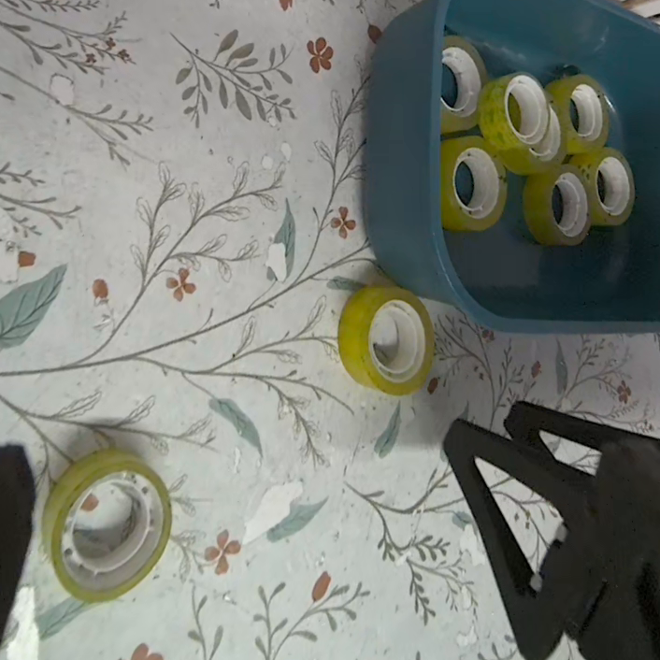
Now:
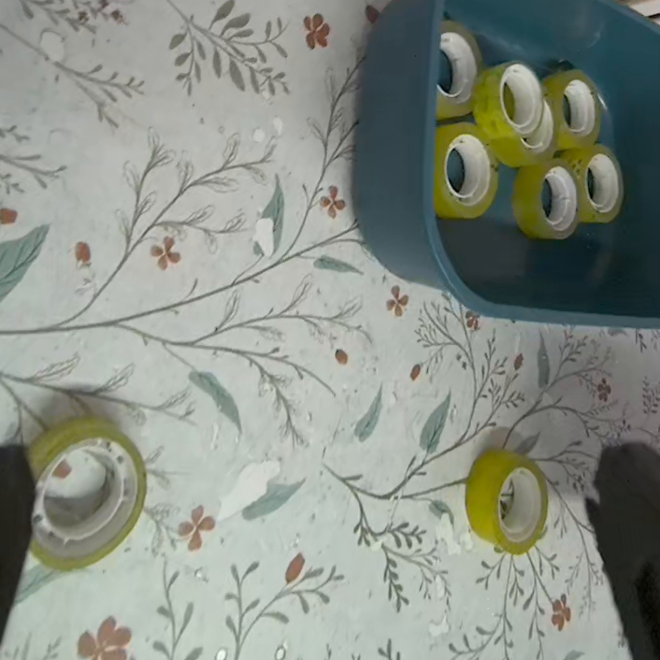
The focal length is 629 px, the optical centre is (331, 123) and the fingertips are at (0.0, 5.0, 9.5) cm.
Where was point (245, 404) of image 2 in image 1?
[265, 428]
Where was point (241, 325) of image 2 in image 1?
[258, 350]
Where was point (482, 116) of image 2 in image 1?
[489, 128]
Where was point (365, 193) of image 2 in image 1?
[374, 212]
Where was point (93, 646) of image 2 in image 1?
out of view
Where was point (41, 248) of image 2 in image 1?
[60, 287]
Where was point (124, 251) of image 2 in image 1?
[141, 285]
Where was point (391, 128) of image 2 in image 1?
[397, 146]
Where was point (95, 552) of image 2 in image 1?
[125, 582]
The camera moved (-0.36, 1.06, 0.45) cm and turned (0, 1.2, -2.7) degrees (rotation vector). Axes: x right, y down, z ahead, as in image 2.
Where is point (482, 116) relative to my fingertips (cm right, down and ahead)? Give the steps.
In image 1: (489, 128)
Lens distortion: small
Corrected for the turn = (489, 128) rotated by (0, -1.2, 2.7) degrees = (475, 135)
Shift in y = 135 - 116 = 19 px
Pixels from centre = 135 - 123 = 12 px
Depth = (focal length * move down - pixels from centre * move ahead) / shift = (629 * 1.06 - 12 * 0.45) / 19 = (666.74 - 5.4) / 19 = 661.34 / 19 = 34.8 cm
Right of the camera = (x - centre x) * depth / focal length = (482 - 331) * 34.8 / 629 = 8.4 cm
Down from the camera = (y - centre y) * depth / focal length = (116 - 123) * 34.8 / 629 = -0.4 cm
Offset = (right, down, depth) - fingertips = (8.4, -0.4, 34.8) - (0.0, 5.0, 9.5) = (8.4, -5.4, 25.3) cm
If I closed now, would that point be between the fingertips? no
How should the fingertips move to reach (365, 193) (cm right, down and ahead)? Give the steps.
In image 1: (374, 212)
Lens distortion: small
Corrected for the turn = (374, 212) rotated by (0, -1.2, 2.7) degrees = (357, 214)
Shift in y = 214 - 193 = 21 px
Pixels from centre = 214 - 123 = 91 px
Depth = (focal length * move down - pixels from centre * move ahead) / shift = (629 * 1.06 - 91 * 0.45) / 21 = (666.74 - 40.95) / 21 = 625.79 / 21 = 29.8 cm
Right of the camera ~ 1.6 cm
Down from the camera ~ 3.1 cm
Offset = (right, down, depth) - fingertips = (1.6, 3.1, 29.8) - (0.0, 5.0, 9.5) = (1.6, -1.9, 20.3) cm
If I closed now, would that point be between the fingertips? no
